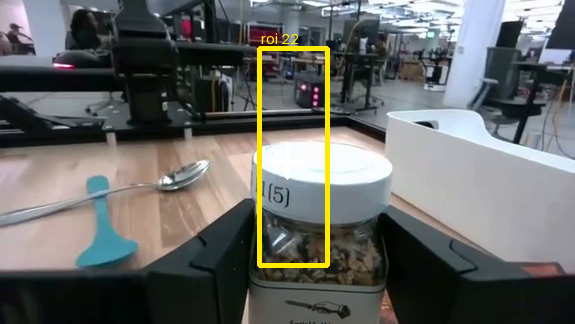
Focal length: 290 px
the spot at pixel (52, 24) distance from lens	4.4 m
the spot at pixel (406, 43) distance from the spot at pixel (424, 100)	1.1 m
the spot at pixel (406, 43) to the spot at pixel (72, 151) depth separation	4.2 m
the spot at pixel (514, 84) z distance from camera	2.9 m
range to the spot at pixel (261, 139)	0.5 m
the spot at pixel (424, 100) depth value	4.2 m
